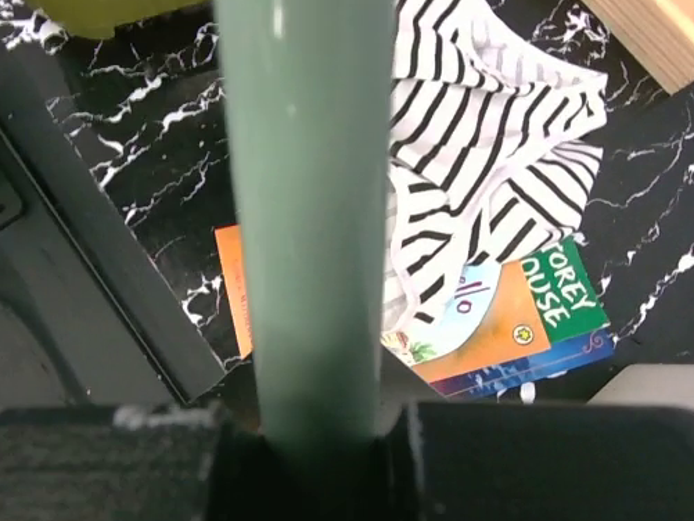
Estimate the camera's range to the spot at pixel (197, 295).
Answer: 398 millimeters.
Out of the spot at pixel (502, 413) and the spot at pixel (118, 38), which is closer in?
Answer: The spot at pixel (502, 413).
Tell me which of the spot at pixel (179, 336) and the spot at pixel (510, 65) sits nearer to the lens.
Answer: The spot at pixel (179, 336).
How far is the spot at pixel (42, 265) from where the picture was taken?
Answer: 384 millimeters.
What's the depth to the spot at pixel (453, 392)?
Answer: 380 millimeters.
